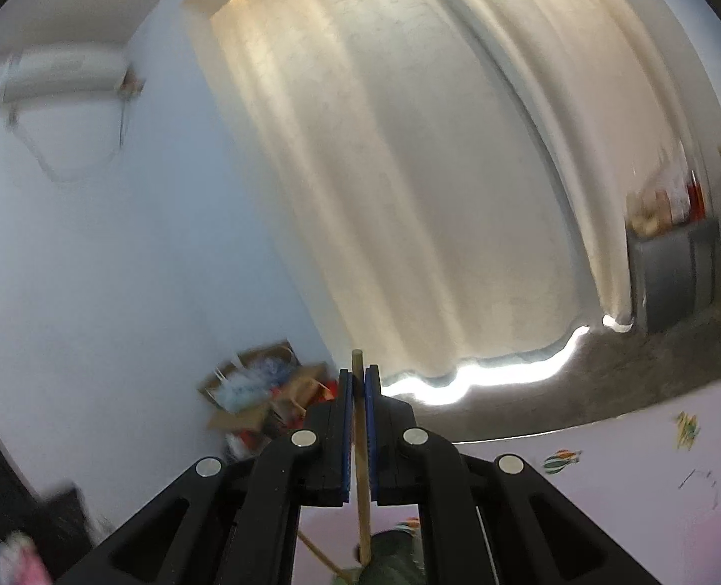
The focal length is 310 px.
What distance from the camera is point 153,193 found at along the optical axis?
1294 millimetres

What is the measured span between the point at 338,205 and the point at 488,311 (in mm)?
771

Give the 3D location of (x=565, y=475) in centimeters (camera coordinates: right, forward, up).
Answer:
(24.5, 26.0, -21.2)

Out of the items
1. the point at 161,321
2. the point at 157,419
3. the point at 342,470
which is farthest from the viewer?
the point at 161,321

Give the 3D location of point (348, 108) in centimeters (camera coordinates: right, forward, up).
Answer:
(-4.5, 114.4, 77.7)

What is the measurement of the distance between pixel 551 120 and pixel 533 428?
113.3 cm

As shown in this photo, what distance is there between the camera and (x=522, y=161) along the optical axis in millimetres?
989

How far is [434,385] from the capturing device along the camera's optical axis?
1.375 meters

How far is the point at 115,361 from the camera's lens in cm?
99.5

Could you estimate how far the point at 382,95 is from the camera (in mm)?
1081

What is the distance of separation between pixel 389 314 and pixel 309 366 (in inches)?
17.17

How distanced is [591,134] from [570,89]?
19.0 cm

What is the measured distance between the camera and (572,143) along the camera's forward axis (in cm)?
89.3

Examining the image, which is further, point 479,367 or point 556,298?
point 479,367

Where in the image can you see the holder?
(385,579)

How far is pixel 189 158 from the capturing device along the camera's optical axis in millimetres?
1222

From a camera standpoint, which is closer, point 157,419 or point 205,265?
point 157,419

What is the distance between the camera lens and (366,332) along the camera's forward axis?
1463mm
